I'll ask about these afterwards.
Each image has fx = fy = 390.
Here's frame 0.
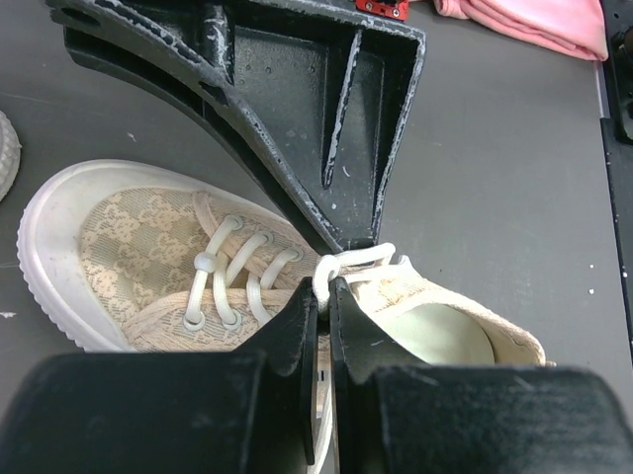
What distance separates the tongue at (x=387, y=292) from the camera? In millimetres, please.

165 mm.

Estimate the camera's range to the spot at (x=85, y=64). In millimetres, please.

127 mm.

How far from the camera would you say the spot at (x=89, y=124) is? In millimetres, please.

223 mm.

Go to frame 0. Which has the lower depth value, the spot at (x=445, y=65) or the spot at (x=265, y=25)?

The spot at (x=265, y=25).

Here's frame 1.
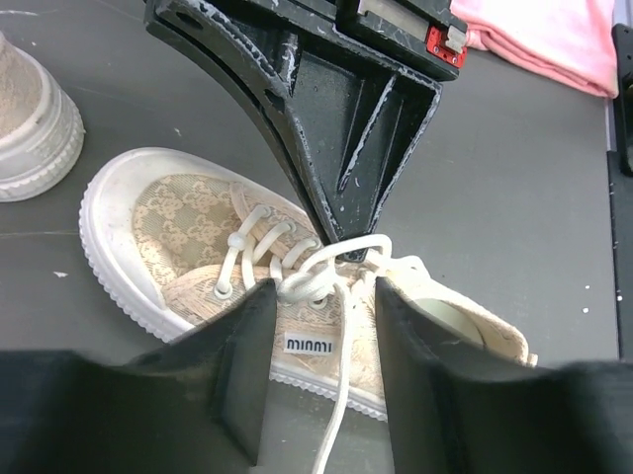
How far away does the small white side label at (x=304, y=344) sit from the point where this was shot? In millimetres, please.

180 mm.

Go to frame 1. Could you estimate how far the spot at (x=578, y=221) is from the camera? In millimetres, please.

340 mm.

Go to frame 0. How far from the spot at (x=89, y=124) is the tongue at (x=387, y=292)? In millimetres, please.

195 mm.

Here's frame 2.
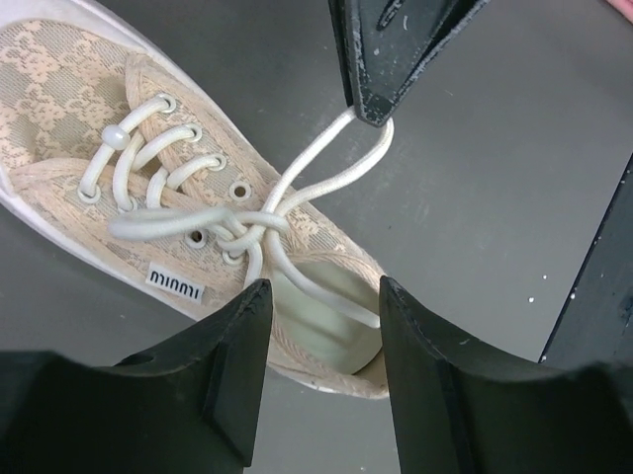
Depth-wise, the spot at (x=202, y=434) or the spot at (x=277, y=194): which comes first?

The spot at (x=202, y=434).

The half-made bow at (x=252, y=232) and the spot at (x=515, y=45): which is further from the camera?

The spot at (x=515, y=45).

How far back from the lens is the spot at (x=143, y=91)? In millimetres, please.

154 mm.

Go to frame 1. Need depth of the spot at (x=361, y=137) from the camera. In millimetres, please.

149 mm.

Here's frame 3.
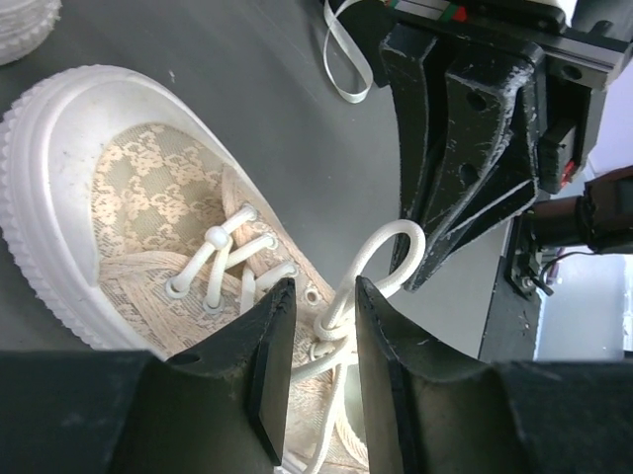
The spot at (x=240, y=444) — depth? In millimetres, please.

65 mm.

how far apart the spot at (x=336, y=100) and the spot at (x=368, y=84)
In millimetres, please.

39 mm.

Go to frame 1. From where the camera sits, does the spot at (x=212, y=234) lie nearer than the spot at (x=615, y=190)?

Yes.

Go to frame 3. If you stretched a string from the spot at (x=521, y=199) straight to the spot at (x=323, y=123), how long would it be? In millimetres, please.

152 mm.

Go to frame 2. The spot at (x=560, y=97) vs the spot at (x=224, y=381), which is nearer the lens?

The spot at (x=224, y=381).

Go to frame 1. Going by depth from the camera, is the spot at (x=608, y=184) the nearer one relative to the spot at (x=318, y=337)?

No.

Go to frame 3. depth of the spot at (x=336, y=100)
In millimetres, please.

296 mm.

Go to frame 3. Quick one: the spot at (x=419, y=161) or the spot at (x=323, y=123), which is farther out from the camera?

The spot at (x=323, y=123).

